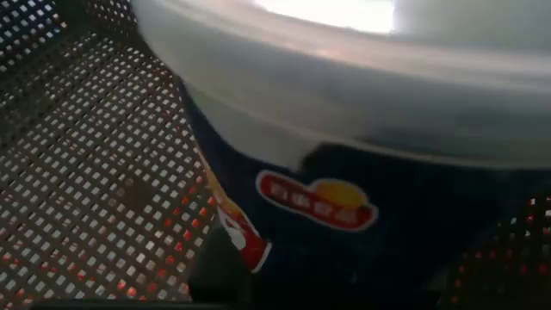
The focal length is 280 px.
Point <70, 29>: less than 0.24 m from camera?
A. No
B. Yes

A

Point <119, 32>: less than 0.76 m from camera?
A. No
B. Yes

B

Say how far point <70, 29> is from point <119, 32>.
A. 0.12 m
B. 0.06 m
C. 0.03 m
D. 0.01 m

B

